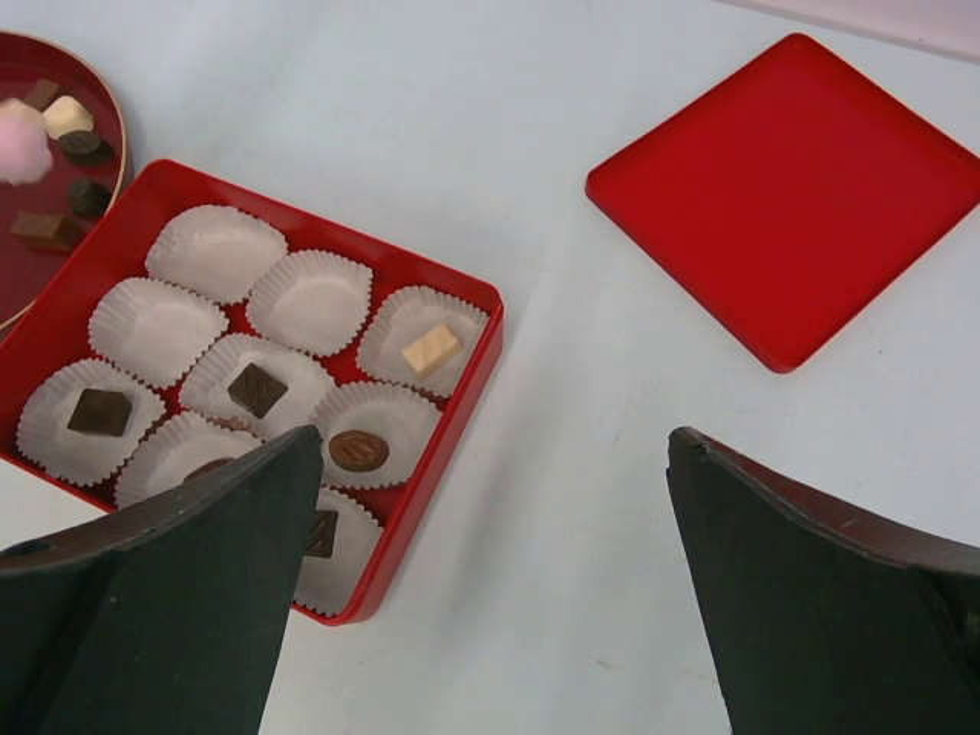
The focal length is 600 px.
The real-world width of the dark square at pixel (256, 391) is close to 29mm.
Going straight from the plate at pixel (28, 60) to the red box at pixel (49, 337) covers 286mm.
The distance between the lens and the plate at pixel (28, 60) is 479mm.
